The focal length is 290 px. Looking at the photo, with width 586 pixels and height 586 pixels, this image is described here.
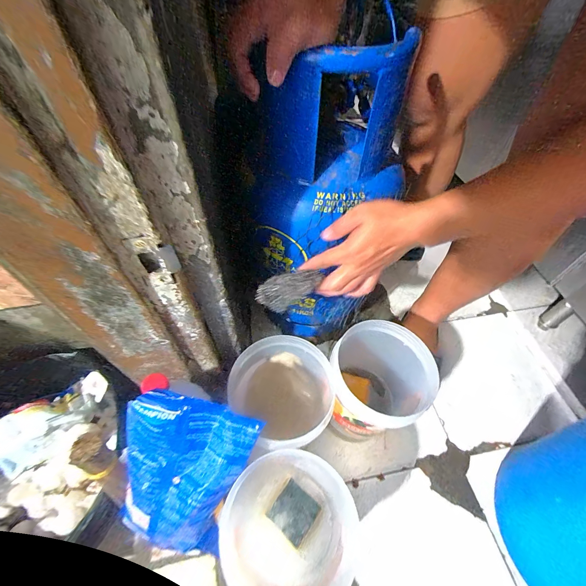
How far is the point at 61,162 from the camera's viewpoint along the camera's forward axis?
20.7cm

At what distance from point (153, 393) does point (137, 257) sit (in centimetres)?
17.7

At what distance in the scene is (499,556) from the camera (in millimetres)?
500

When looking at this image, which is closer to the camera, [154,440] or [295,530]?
[154,440]

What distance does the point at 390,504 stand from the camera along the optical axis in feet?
1.769

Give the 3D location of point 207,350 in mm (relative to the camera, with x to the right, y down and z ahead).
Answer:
(-139, 94, 480)

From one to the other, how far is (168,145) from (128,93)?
0.137 feet

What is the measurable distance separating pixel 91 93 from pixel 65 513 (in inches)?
30.62

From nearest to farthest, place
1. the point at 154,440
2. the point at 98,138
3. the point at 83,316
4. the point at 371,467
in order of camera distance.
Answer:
the point at 98,138 → the point at 83,316 → the point at 154,440 → the point at 371,467

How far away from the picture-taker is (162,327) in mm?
384

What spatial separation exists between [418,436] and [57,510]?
0.746 m

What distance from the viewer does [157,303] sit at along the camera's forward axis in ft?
1.168

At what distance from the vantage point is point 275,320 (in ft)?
2.025

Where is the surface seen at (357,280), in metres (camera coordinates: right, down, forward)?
(0.089, -0.017, 0.408)

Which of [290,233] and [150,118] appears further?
[290,233]

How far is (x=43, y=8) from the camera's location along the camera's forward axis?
15.2cm

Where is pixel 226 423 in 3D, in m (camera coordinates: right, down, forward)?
(-0.083, 0.164, 0.370)

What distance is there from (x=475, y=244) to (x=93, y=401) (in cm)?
85.0

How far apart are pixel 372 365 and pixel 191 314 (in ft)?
1.262

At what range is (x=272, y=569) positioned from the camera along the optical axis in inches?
18.45

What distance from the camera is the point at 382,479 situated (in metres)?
0.563

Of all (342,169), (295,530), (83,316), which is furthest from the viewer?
(295,530)

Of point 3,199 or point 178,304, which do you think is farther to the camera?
point 178,304
